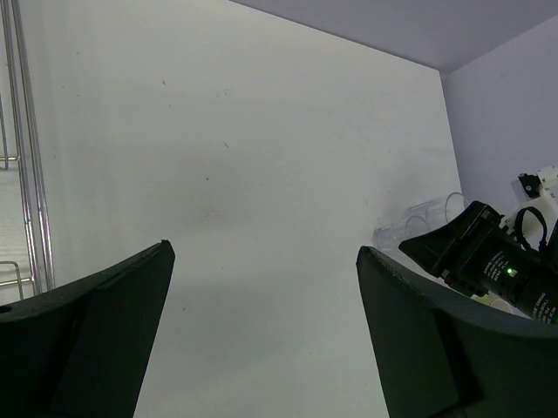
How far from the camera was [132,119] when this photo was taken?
38.7 cm

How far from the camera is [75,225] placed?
1.115 ft

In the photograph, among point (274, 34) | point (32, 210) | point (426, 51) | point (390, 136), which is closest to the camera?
point (32, 210)

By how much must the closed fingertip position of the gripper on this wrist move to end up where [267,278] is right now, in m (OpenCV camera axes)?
(-0.008, 0.069, 0.293)

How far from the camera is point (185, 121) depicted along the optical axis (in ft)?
1.377

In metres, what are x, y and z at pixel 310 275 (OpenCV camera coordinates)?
(0.046, 0.090, 0.479)

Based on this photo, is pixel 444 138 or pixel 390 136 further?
pixel 444 138

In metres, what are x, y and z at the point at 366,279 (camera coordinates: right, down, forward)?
(0.036, 0.028, 0.139)

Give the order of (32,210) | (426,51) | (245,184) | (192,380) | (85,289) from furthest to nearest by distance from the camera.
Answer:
(426,51)
(245,184)
(192,380)
(32,210)
(85,289)

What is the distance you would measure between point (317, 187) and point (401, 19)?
0.331 metres

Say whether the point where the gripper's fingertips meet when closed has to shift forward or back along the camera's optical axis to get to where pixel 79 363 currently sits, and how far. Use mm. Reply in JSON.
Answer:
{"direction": "back", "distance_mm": 67}

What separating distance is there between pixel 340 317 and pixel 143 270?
1.381 feet

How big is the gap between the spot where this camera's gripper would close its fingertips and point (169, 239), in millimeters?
264

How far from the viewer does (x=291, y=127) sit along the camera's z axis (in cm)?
50.5

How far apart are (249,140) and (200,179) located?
0.092m

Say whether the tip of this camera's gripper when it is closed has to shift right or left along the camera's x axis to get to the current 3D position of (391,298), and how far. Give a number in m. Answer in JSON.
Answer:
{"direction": "right", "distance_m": 0.041}

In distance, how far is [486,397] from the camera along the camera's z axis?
0.061 meters

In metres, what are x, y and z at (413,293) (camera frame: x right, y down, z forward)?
(0.037, 0.022, 0.092)

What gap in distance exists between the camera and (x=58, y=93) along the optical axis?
0.351 meters

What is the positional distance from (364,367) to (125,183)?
1.357 ft

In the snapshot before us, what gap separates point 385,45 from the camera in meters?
0.640

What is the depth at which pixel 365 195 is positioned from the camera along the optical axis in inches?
22.13

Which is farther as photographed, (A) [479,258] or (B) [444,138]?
(B) [444,138]

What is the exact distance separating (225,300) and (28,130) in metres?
0.272

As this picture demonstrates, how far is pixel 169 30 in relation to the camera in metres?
0.429

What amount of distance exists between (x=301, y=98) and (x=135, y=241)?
0.321 m
